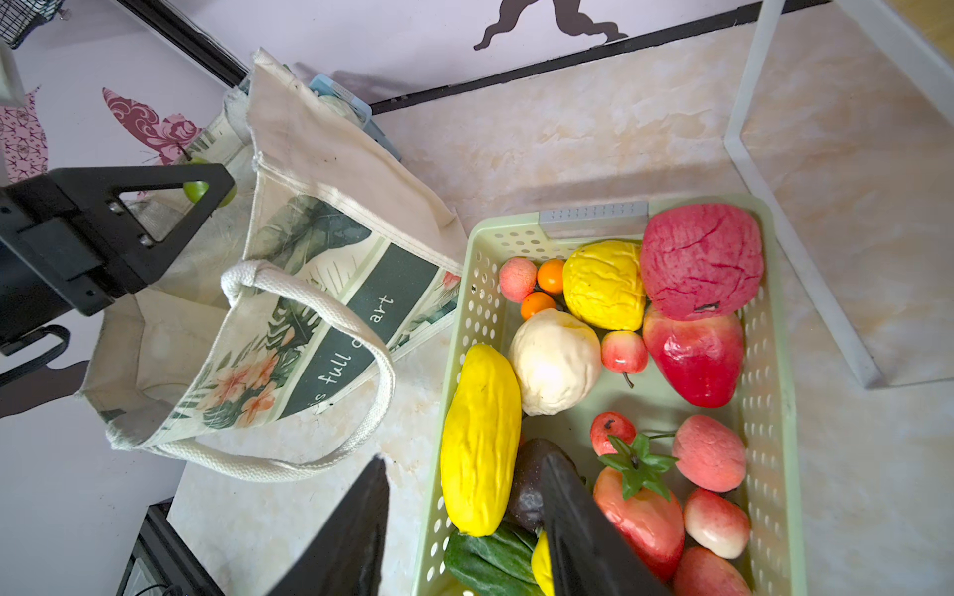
From the tips of the fingers, how far is it to the green basket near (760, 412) in mm?
207mm
In the direction the fingers point, how far is the red fruit near (697, 350) ahead of the jaws in mm?
118mm
The red fruit near (697, 350) - right of the hand or not? Write 1 for yes and 0 for no.
1
